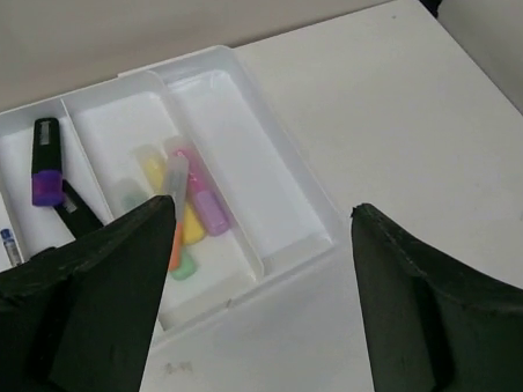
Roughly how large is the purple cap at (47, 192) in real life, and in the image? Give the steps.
Actual size ≈ 3.5 cm
Edges: (47, 170), (47, 206)
Apparent size = 206 - 170 = 36 px
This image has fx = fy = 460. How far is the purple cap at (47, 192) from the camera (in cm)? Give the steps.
Depth = focal length · actual size / apparent size = 460 · 3.5 / 36 = 44.7 cm
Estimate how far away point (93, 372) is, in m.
0.09
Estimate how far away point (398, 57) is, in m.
0.65
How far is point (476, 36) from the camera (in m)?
0.73
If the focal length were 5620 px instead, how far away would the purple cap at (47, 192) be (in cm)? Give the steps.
Depth = focal length · actual size / apparent size = 5620 · 3.5 / 36 = 546.4 cm
